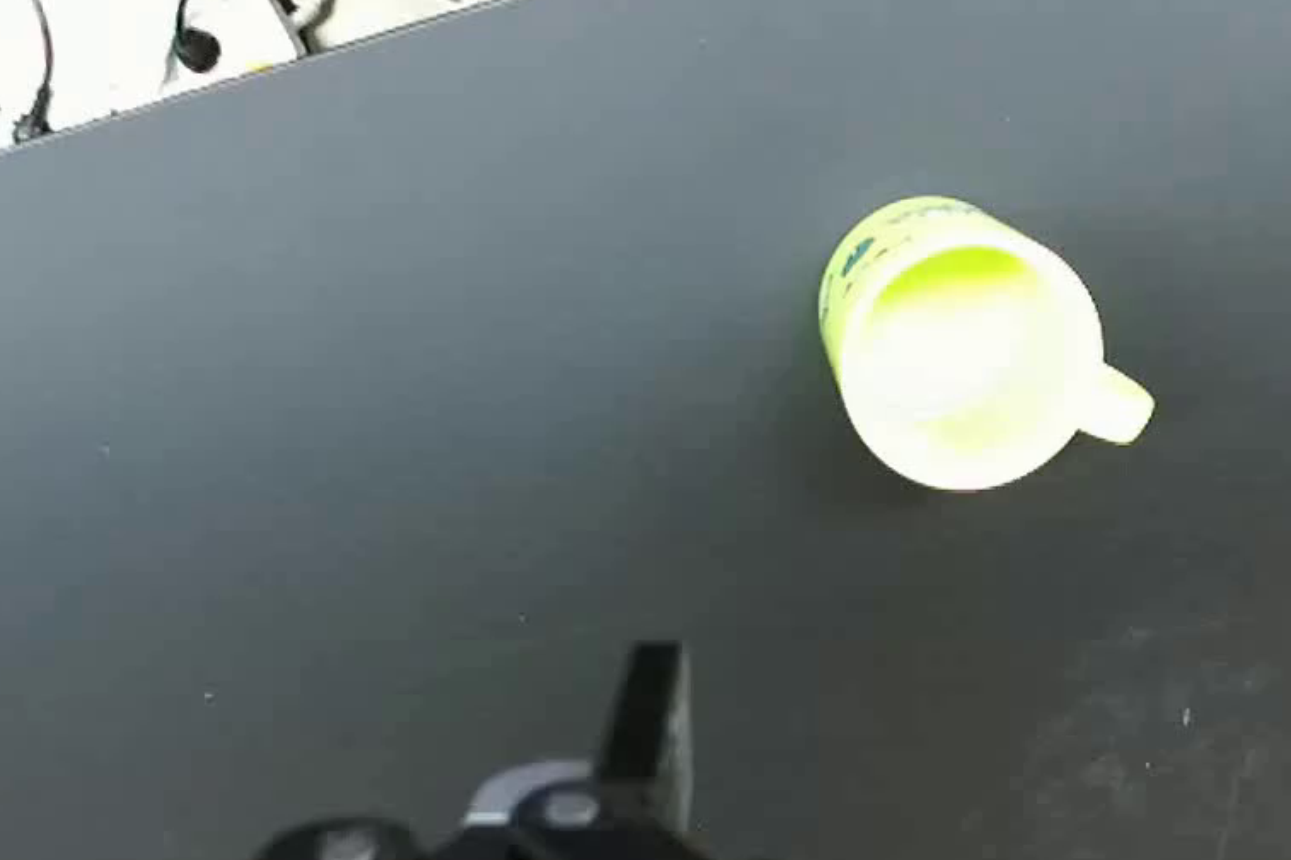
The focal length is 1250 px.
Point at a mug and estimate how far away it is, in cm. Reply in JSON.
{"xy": [964, 348], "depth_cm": 46.5}
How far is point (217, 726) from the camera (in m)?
0.545
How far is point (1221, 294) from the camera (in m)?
0.504
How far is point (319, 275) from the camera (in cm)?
47.3
